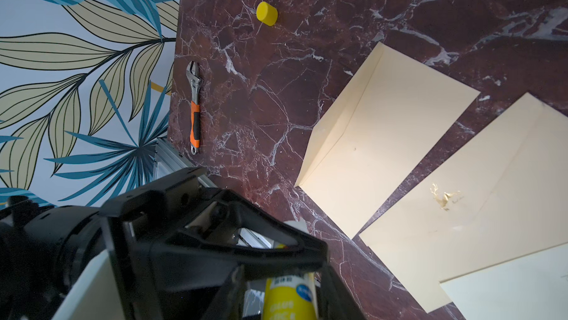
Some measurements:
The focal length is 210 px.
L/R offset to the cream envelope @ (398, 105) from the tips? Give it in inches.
5.4 inches right
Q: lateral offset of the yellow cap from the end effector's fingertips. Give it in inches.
1.0 inches left
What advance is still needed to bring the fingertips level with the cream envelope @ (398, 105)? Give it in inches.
7.4 inches
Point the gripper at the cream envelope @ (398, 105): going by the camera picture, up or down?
up
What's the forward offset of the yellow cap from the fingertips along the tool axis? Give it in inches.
12.5 inches
